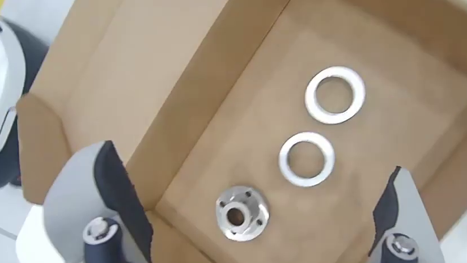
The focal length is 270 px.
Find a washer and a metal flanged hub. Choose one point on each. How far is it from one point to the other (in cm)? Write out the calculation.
Washer: pixel (351, 76), depth ≈ 23.8 cm
Metal flanged hub: pixel (242, 209), depth ≈ 25.8 cm
Difference across the image ≈ 15.4 cm
Depth difference = 25.8 − 23.8 = 2.0 cm
Distance = √(difference across the image² + depth difference²) = √(15.4² + 2.0²) = 15.5 cm
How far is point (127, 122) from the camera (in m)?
0.258
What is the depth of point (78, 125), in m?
0.328
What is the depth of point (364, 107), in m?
0.245
